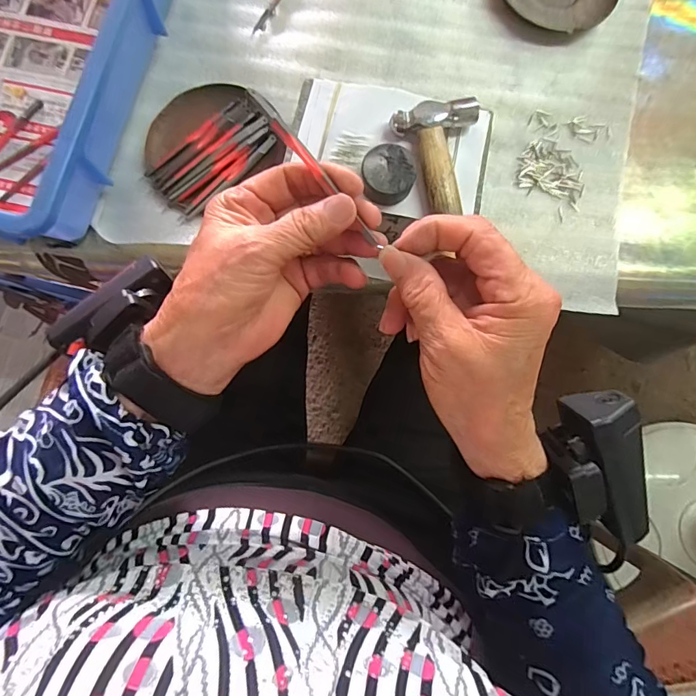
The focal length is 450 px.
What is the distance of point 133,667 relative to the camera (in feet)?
0.63

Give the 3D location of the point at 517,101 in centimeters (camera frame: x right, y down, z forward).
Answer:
(15.3, -22.5, 38.2)

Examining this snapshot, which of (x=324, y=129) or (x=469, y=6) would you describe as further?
(x=469, y=6)

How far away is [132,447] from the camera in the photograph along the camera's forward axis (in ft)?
0.73

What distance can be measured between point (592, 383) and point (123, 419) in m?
0.96

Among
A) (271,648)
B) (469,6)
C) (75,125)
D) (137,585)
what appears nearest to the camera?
(271,648)

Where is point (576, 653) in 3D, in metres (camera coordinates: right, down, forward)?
(0.118, 0.155, 0.259)

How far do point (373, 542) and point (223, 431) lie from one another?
0.17 meters

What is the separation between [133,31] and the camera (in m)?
0.31

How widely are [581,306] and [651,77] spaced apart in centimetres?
23.5

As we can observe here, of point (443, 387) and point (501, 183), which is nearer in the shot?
point (443, 387)

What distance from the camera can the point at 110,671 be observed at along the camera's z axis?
187 mm

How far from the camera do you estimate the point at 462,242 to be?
20.3 cm

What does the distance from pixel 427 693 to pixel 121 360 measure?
0.660 feet

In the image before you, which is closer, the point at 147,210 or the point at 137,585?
the point at 137,585

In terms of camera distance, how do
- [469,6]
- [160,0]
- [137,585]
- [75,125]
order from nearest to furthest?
[137,585] → [75,125] → [160,0] → [469,6]

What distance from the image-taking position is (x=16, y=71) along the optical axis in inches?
14.10

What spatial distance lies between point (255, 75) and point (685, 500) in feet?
3.34

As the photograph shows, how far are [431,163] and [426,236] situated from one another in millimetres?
119

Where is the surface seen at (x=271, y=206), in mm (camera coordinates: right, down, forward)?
(-42, -78, 233)

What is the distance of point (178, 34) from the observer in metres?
0.37

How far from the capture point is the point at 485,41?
384 millimetres

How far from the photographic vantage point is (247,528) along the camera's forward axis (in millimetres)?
298
